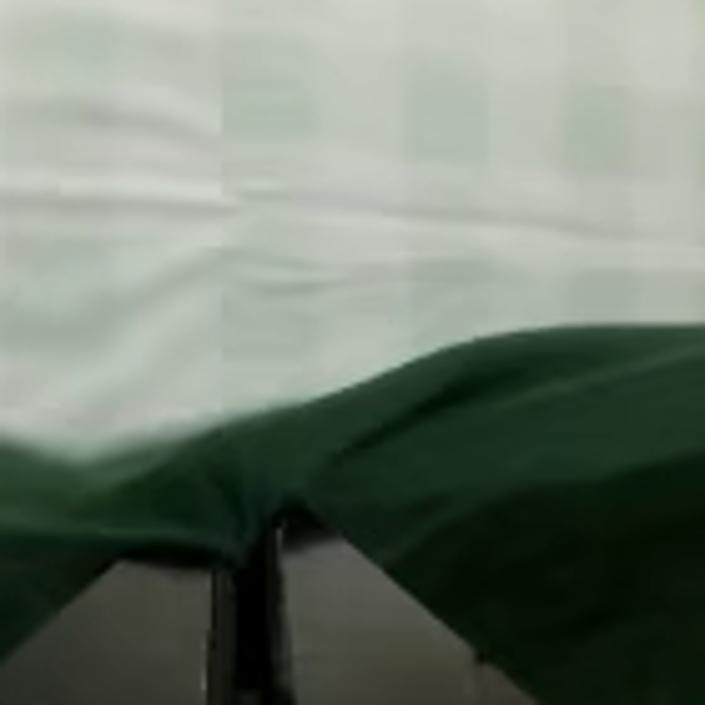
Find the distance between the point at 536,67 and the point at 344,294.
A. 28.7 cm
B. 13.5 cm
B

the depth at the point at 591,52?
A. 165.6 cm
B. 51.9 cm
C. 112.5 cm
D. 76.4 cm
B

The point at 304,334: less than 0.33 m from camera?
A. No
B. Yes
A

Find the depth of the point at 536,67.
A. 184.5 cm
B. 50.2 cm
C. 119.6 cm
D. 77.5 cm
B

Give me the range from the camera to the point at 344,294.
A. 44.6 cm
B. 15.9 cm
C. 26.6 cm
A

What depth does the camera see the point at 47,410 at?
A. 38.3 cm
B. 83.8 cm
A

